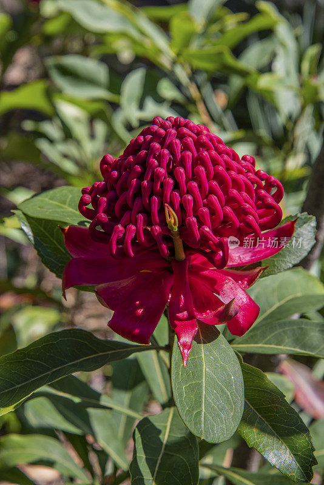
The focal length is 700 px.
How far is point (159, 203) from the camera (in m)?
0.311
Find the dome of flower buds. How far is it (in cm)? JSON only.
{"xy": [179, 185], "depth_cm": 31.4}
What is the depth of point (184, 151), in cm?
31.5
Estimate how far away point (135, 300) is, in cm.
31.8
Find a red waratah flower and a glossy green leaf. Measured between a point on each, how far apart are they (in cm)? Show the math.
Red waratah flower: at (175, 233), depth ≈ 31.5 cm
Glossy green leaf: at (209, 385), depth ≈ 30.4 cm
Offset across the image ≈ 6.8 cm
Depth offset = 31.5 − 30.4 = 1.1 cm
Straight-line distance = √(offset across the image² + depth offset²) = √(6.8² + 1.1²) = 6.9 cm
